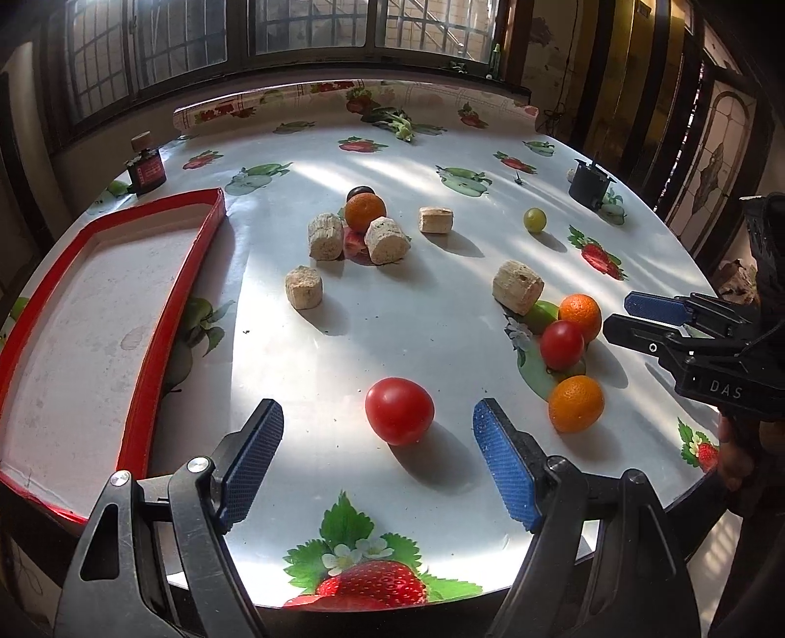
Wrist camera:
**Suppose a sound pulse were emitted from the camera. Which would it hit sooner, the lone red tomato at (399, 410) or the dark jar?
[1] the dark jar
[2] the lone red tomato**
[2] the lone red tomato

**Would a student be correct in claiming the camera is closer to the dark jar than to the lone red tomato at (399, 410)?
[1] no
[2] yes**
[1] no

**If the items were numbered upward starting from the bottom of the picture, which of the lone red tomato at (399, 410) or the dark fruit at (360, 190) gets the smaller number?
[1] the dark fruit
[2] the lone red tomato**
[2] the lone red tomato

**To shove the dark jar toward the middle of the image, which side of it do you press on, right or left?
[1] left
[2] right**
[1] left

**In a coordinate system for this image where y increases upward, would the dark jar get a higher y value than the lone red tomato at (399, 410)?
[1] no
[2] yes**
[2] yes

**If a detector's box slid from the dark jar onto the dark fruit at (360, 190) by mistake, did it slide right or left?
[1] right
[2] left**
[1] right

